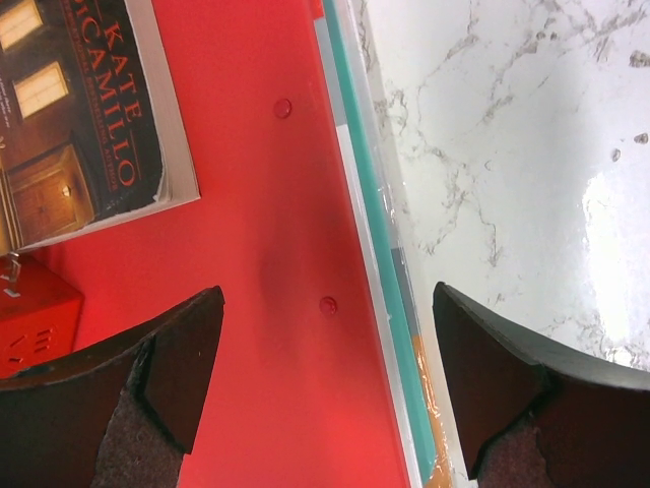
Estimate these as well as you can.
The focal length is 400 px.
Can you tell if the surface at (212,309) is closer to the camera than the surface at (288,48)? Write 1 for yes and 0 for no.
1
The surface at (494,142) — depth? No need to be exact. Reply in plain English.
That's 191 millimeters.
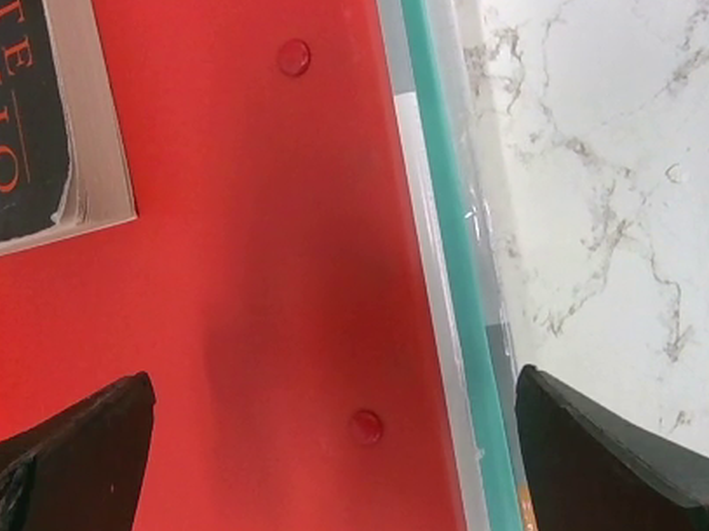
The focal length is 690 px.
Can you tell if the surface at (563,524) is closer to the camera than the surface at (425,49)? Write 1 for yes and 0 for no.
1
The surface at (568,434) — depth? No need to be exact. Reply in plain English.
That's 114 millimeters.
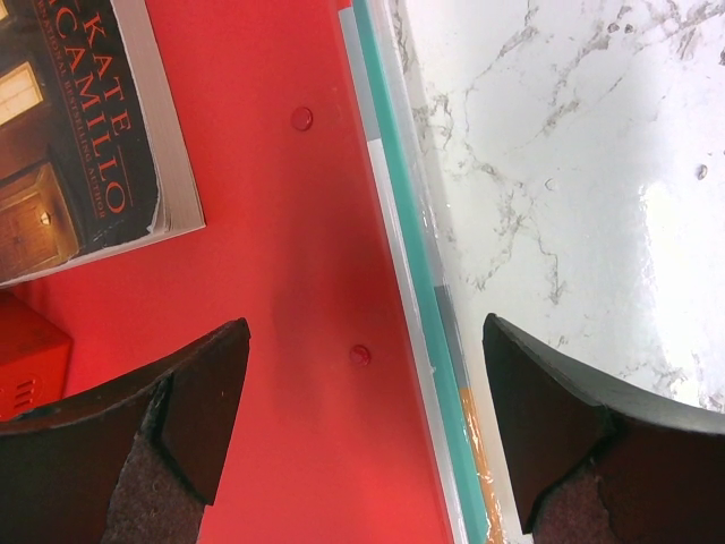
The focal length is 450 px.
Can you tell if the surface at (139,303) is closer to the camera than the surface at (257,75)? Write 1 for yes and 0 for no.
0
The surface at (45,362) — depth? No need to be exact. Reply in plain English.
That's 225 millimeters.
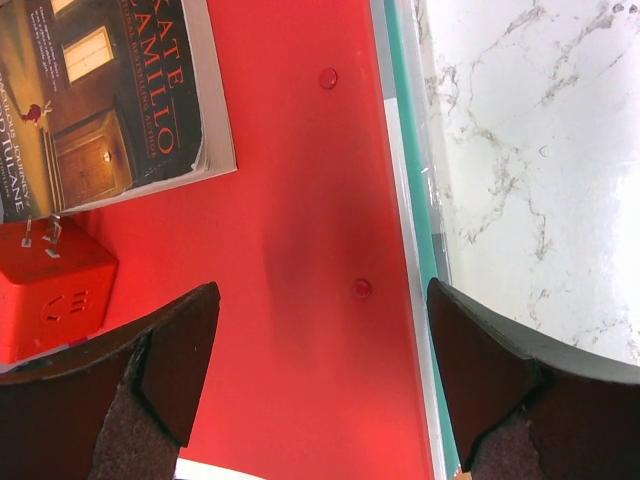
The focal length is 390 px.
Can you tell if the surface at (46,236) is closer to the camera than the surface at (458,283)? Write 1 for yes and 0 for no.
0
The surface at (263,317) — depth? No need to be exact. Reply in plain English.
That's 198 millimeters.
